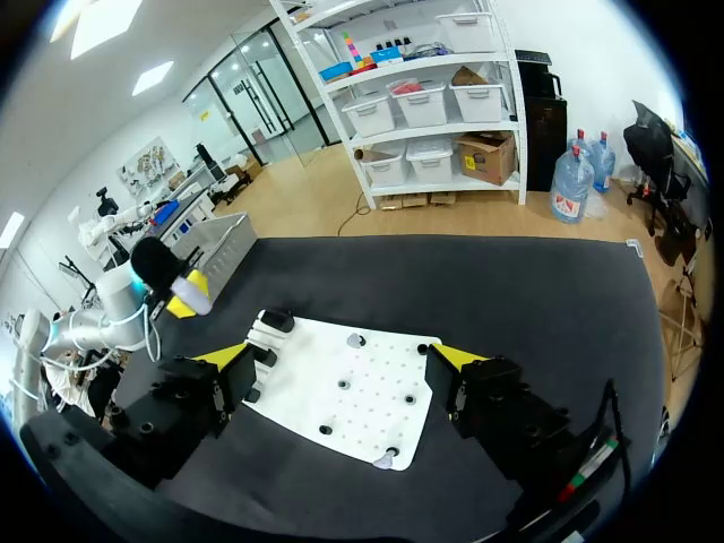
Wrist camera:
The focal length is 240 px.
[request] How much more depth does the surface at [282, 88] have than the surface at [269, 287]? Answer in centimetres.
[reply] ~241.3 centimetres
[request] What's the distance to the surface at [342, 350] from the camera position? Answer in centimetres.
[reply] ~29.5 centimetres
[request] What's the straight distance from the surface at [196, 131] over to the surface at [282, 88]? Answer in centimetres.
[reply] ~244.6 centimetres
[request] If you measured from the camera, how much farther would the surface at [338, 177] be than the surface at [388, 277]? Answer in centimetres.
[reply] ~217.5 centimetres
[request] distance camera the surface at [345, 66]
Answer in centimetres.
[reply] ~117.1 centimetres
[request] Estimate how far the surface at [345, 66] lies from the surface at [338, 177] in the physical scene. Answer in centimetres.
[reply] ~140.4 centimetres
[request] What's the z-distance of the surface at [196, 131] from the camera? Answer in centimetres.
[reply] ~380.1 centimetres
